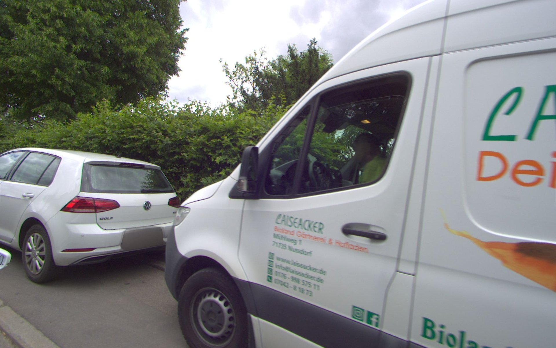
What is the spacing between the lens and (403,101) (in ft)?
4.88

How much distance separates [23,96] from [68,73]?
5.79 m

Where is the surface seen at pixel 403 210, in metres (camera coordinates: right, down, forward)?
(0.61, 0.13, 1.39)

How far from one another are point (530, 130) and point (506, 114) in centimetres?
11

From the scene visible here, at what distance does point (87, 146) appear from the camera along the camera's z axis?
6.14 m

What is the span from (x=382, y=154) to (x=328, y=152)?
1.62ft

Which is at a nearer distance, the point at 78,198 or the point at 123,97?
the point at 78,198

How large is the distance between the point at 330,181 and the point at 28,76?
44.4 feet

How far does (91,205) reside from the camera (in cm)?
309

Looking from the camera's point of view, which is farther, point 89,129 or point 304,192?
point 89,129

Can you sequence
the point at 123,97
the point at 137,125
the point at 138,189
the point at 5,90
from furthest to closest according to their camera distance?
the point at 123,97 → the point at 5,90 → the point at 137,125 → the point at 138,189

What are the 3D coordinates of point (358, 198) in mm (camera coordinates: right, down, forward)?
(413, 85, 1480)

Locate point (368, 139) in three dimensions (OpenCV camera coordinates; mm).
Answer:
(635, -292, 2033)

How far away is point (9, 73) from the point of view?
1150 centimetres

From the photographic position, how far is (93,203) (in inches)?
119

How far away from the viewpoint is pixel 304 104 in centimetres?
190

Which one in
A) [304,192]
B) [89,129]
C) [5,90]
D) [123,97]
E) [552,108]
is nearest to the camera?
[552,108]

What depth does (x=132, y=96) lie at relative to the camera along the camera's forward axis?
1456 cm

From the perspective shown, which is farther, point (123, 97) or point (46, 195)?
point (123, 97)

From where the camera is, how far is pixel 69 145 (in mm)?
6533

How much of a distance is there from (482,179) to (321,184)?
34.5 inches

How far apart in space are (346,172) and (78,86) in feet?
42.9

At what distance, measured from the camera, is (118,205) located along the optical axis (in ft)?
10.5
